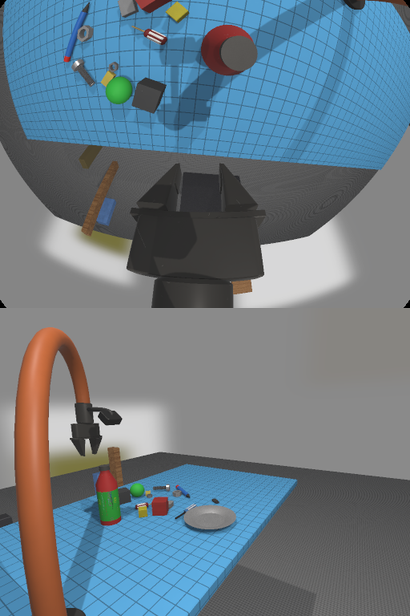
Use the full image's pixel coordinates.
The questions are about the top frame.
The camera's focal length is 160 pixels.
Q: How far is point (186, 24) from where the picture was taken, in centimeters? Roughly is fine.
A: Looks like 21cm.
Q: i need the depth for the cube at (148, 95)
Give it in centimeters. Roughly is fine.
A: Roughly 26cm.
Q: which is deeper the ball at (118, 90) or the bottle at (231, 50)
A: It's the ball.
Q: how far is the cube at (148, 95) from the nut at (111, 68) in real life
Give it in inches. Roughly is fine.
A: It's about 5in.
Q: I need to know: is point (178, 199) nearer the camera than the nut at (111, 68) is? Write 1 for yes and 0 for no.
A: 0
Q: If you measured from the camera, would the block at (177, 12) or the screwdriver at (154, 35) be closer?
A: The block is the nearer one.
